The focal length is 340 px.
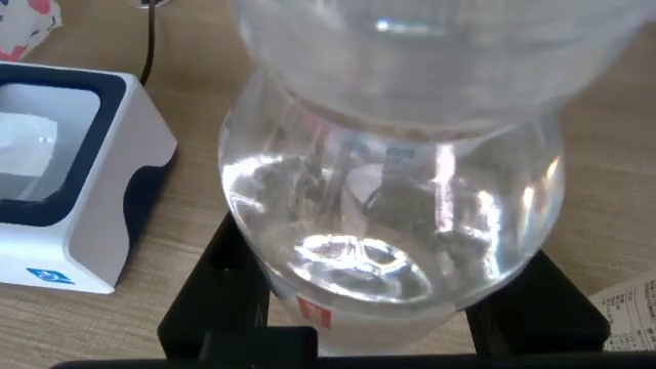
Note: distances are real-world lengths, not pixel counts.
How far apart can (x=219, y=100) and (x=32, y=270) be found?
15.2cm

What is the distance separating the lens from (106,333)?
163 mm

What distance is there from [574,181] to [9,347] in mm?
352

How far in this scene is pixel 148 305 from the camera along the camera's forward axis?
0.171 m

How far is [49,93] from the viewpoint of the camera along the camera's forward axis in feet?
0.596

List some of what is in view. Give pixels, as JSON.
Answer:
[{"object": "water bottle", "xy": [391, 205]}]

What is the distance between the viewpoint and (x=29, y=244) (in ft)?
0.486

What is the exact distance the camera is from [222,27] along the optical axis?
0.297m

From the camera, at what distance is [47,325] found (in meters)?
0.163

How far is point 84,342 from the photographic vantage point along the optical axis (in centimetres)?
16.0

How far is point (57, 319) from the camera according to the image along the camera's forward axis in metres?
0.165

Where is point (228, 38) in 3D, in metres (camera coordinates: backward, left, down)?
(-0.290, 0.088, -0.126)

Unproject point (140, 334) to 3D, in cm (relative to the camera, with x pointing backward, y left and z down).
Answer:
(-16.4, 9.3, 7.5)
